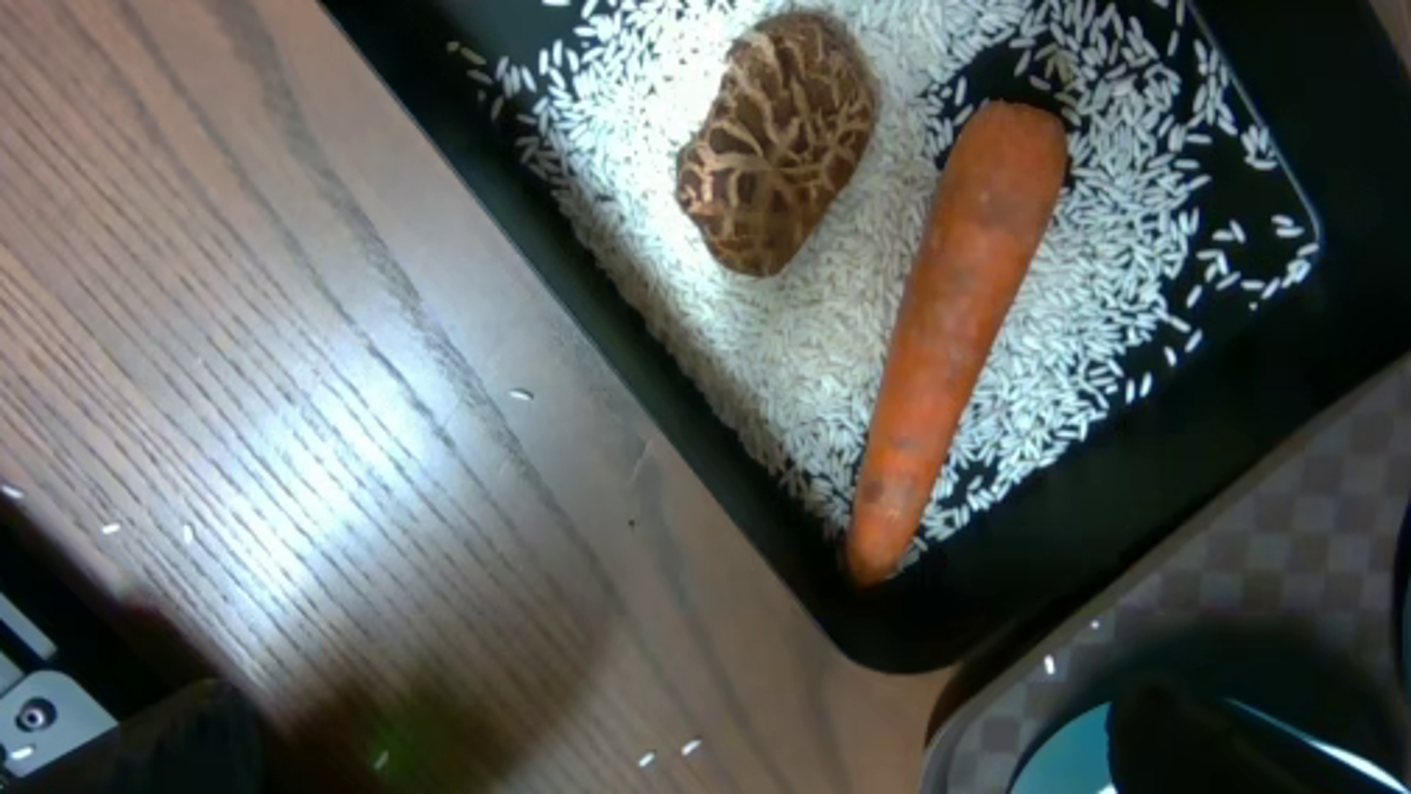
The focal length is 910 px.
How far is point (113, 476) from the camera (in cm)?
26.1
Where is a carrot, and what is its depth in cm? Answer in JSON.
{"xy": [1004, 166], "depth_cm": 21.5}
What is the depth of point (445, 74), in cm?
23.6
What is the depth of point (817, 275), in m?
0.247
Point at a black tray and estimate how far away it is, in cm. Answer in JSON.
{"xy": [1043, 552], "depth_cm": 24.9}
